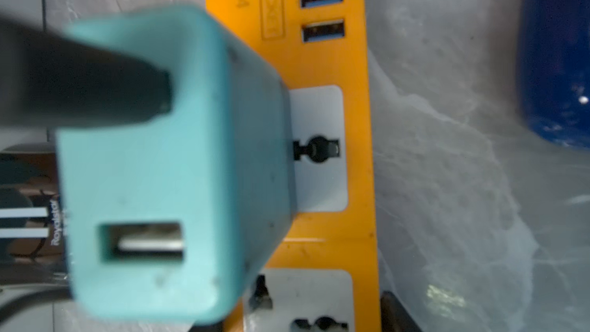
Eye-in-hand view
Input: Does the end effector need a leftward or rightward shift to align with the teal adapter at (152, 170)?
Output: Left
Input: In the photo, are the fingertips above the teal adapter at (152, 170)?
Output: No
